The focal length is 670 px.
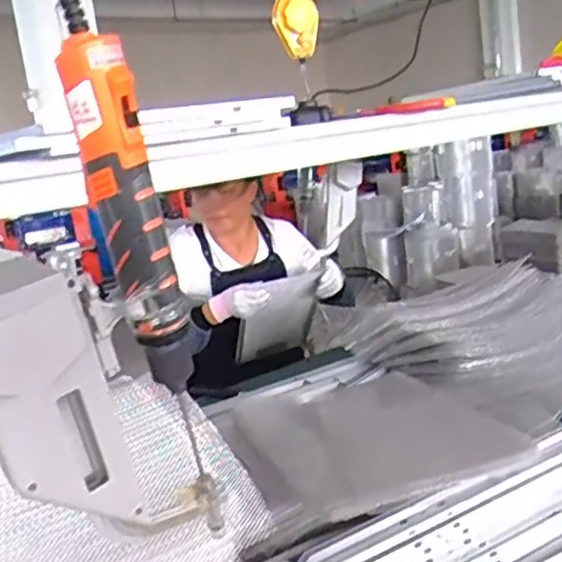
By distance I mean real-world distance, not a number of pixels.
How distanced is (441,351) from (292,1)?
0.678m

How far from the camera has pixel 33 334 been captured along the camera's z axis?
341 mm

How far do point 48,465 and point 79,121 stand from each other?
18.9 cm

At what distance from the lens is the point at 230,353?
5.782ft

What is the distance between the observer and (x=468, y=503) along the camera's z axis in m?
0.734

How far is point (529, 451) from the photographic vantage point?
2.378 ft

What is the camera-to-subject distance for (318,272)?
1.501m

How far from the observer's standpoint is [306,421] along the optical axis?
2.729 ft

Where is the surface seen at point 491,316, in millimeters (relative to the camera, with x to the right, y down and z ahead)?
(347, 59, 1104)

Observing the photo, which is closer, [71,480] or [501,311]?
[71,480]

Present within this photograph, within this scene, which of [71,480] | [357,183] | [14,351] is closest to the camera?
[14,351]

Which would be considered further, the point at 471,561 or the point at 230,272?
the point at 230,272

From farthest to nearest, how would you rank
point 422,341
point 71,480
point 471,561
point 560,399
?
1. point 560,399
2. point 422,341
3. point 471,561
4. point 71,480

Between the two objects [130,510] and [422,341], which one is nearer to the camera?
[130,510]

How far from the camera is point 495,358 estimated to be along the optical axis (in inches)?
41.78

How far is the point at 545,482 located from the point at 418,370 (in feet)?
1.237

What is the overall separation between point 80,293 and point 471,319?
829 mm

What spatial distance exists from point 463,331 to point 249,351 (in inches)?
31.07

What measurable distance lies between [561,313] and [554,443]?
20.23 inches

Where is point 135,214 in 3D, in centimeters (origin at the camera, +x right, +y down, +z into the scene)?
(-8.2, -3.8, 38.1)

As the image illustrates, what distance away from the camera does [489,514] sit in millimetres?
722

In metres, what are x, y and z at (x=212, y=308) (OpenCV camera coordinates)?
(-0.154, 0.061, 1.517)

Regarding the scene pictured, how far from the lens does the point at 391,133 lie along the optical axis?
787mm
